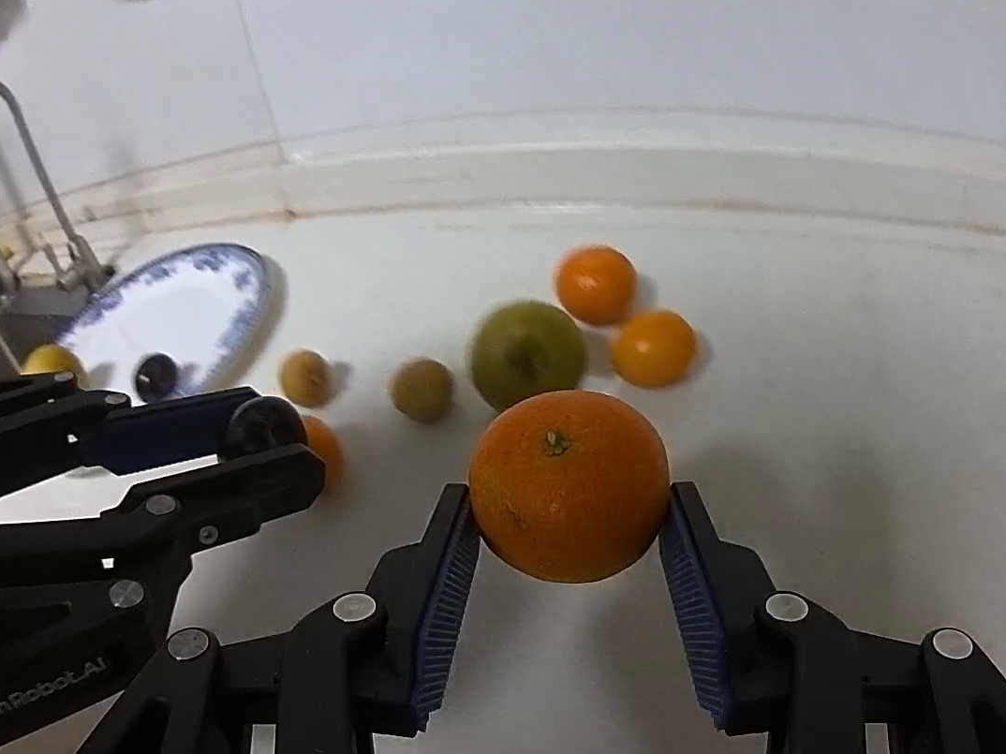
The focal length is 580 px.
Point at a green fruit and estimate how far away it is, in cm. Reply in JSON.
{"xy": [525, 347], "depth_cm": 22.1}
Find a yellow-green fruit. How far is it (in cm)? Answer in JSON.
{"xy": [421, 390], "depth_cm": 23.8}
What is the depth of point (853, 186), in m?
0.333
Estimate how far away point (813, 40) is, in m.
0.290
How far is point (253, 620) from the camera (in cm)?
17.8
